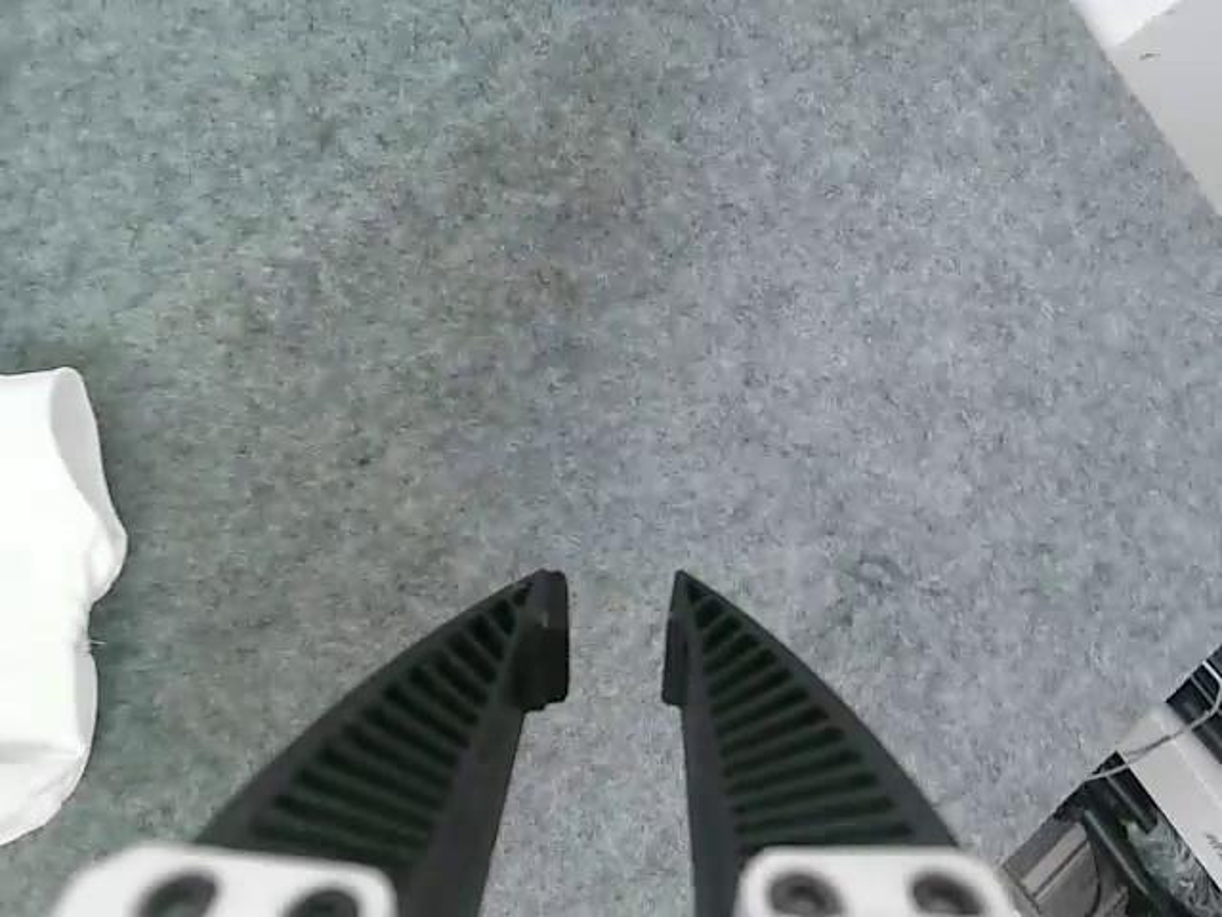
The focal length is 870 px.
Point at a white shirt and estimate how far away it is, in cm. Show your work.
Pixel: (42, 595)
Edges: (63, 367), (63, 801)
Size in pixels = 801 − 367 = 434 px
True size ≈ 11.6 cm
Depth = focal length × true size / size in pixels = 870 × 11.6 / 434 = 23.3 cm
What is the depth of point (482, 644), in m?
0.118
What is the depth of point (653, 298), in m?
0.272
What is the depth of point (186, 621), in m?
0.246
